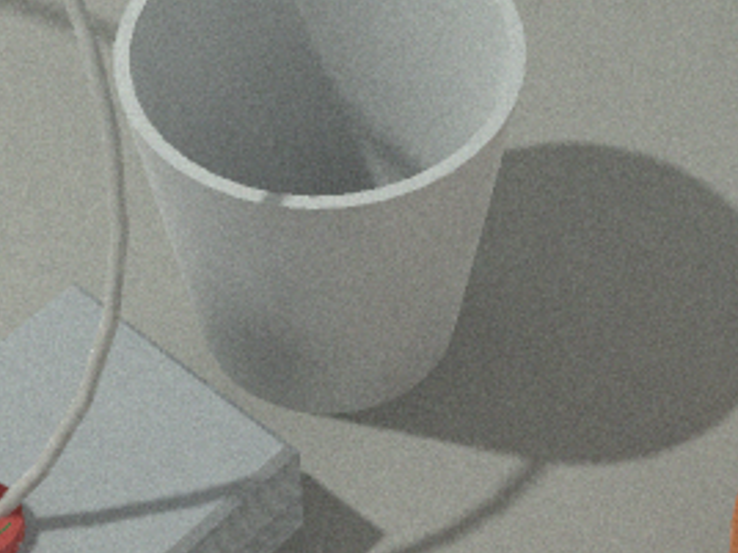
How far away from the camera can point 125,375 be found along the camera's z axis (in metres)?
0.520

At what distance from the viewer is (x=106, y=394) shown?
1.695ft

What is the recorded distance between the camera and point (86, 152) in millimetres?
597

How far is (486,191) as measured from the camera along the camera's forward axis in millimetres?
510

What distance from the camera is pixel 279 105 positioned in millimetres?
558

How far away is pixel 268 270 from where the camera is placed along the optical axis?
0.501 meters
